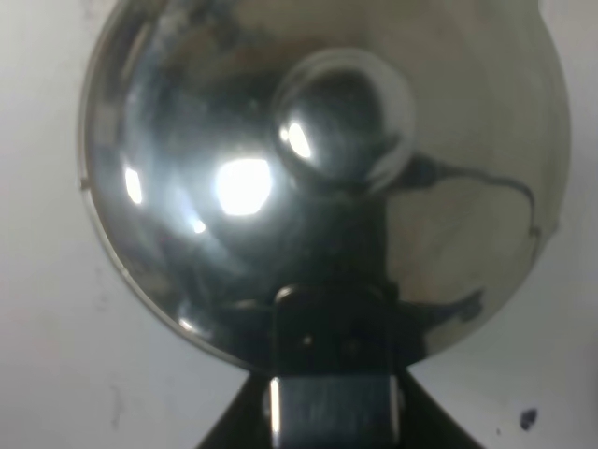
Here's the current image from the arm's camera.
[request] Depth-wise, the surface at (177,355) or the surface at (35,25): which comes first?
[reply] the surface at (35,25)
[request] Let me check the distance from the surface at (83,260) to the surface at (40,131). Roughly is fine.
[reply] 0.05 meters
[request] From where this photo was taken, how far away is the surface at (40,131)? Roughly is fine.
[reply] 0.20 meters
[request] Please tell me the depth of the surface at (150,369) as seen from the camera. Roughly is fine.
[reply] 0.23 meters
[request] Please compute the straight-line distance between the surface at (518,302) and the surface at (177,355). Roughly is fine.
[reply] 0.14 meters
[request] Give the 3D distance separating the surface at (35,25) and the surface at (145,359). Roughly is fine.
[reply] 0.13 meters
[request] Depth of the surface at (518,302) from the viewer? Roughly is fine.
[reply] 0.24 meters
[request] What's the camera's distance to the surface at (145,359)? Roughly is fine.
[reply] 0.23 meters
